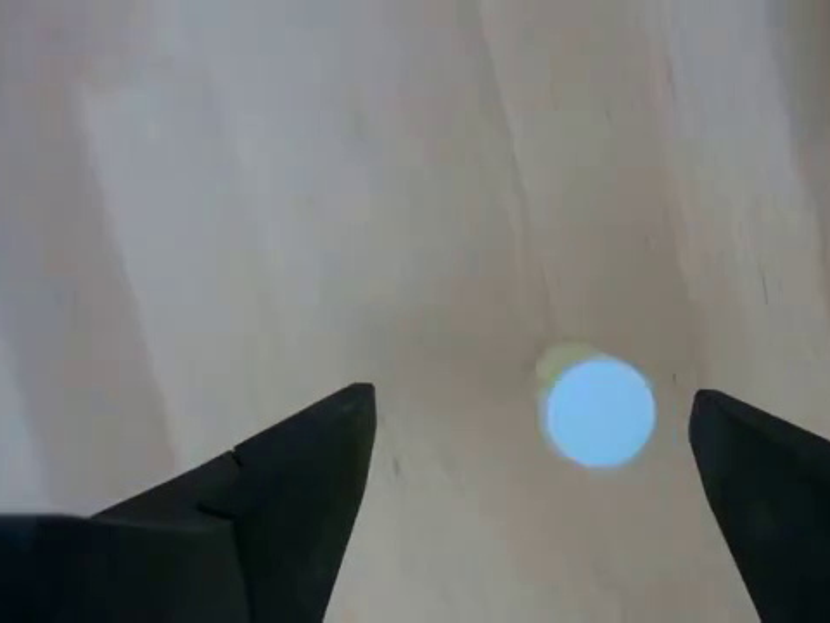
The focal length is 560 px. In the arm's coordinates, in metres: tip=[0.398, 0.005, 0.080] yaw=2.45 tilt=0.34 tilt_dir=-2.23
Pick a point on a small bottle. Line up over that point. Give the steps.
Small bottle: at (597, 412)
Where the gripper would land: (517, 370)
Offset right in the picture ≈ 0.016 m
Offset up in the picture ≈ -0.004 m
Picture right, in the arm's axes = (cos(yaw), sin(yaw)) = (cos(2.45), sin(2.45)) = (-0.770, 0.638)
Picture up, in the arm's axes = (-sin(yaw), cos(yaw)) = (-0.638, -0.770)
Move = offset right × picture right + offset up × picture up = 0.016 × (-0.770, 0.638) + (-0.004) × (-0.638, -0.770) = (-0.010, 0.013) m
Target = tip + move = (0.398, 0.005) + (-0.010, 0.013) = (0.388, 0.018) m
Distance to move = √((-0.010)² + 0.013²) = 0.016 m
Lined up before moving (within 0.02 m)? 0.016 < 0.02, so yes
